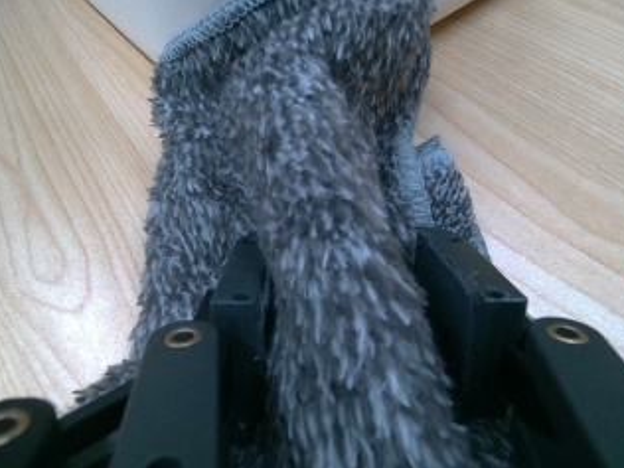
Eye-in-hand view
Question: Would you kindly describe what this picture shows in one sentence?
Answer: A black robotic gripper is holding a fluffy grey cloth above a light wooden surface, with part of a white object visible at the top.

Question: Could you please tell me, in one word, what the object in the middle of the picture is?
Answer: Cloth

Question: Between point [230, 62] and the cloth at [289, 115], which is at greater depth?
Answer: Point [230, 62]

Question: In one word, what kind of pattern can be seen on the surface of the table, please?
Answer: Woodgrain

